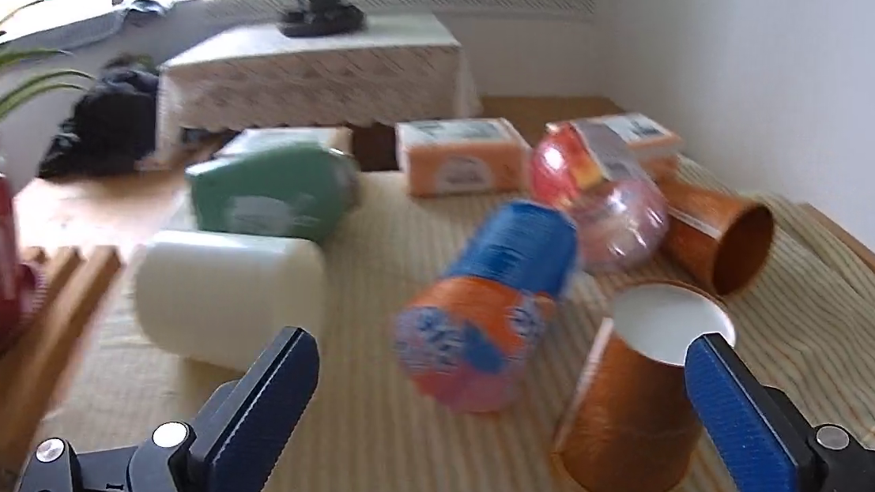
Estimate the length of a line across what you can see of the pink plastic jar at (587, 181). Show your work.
Real span ≈ 12.9 cm
Edge pixels: (548, 128), (645, 260)
Span in pixels = √((645 − 548)² + (260 − 128)²) = 164 px
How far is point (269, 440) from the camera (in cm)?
7.9
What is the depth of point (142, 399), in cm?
19.7
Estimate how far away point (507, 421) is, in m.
0.226
